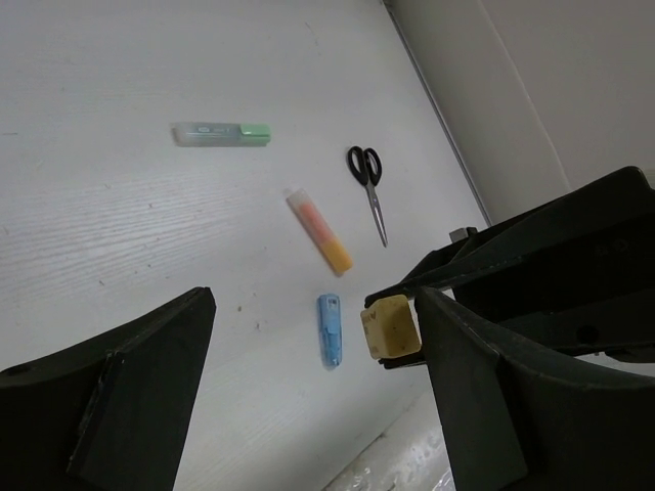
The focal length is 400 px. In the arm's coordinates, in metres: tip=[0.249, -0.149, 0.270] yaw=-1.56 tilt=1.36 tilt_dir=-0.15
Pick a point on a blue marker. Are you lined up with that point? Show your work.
Blue marker: at (329, 302)
Going straight down, the gripper lands at: (142, 370)
Gap right in the picture ~ 0.191 m
Gap up in the picture ~ 0.093 m
Picture right, in the arm's axes = (cos(yaw), sin(yaw)) = (cos(-1.56), sin(-1.56)) = (0.011, -1.000)
Picture up, in the arm's axes = (-sin(yaw), cos(yaw)) = (1.000, 0.011)
Move = gap right * picture right + gap up * picture up = 0.191 * (0.011, -1.000) + 0.093 * (1.000, 0.011) = (0.095, -0.190) m
New position = tip + move = (0.249, -0.149) + (0.095, -0.190) = (0.344, -0.339) m
Length of the move = sqrt(0.095**2 + (-0.190)**2) = 0.212 m
Lined up (within 0.02 m)? 0.212 >= 0.02, so no
